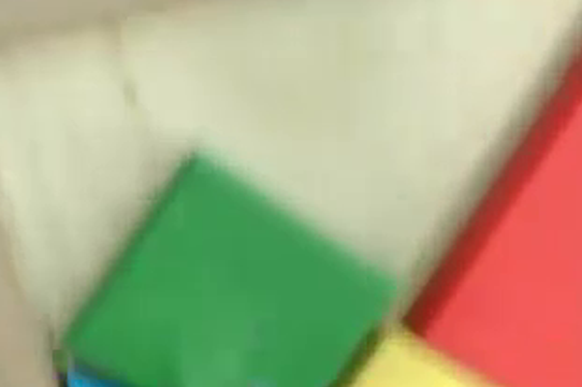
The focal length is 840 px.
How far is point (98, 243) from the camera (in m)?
0.124
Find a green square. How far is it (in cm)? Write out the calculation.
Pixel: (227, 307)
Endpoints: (125, 250), (330, 384)
Apparent size = √((330 − 125)² + (384 − 250)²) = 245 px
True size ≈ 3.5 cm
Depth = focal length × true size ÷ apparent size = 840 × 3.5 ÷ 245 = 12.0 cm
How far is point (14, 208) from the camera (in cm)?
12.2
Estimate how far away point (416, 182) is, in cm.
12.3
